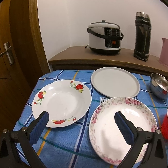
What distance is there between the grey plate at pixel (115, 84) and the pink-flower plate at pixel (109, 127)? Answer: 17.5 centimetres.
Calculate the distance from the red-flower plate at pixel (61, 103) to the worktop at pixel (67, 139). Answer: 11.3 centimetres.
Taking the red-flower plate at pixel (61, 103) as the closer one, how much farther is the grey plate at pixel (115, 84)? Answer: 6.0 centimetres.
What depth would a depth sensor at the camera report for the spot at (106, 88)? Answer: 27.3 centimetres.
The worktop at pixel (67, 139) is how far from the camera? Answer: 14.3 centimetres.
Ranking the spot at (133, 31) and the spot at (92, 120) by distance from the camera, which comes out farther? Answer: The spot at (133, 31).
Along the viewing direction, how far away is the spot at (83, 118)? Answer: 18.9 centimetres.
